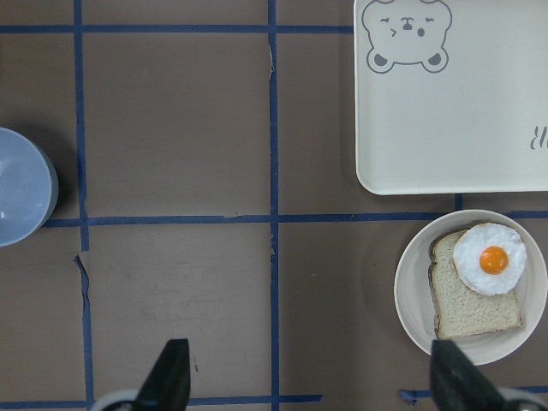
With respect to the gripper tips, the lateral displacement of the plate at [484, 348] is 25.2 cm to the right.
The plate at [484, 348] lies ahead of the gripper tips, along the gripper axis, by 33.4 cm.
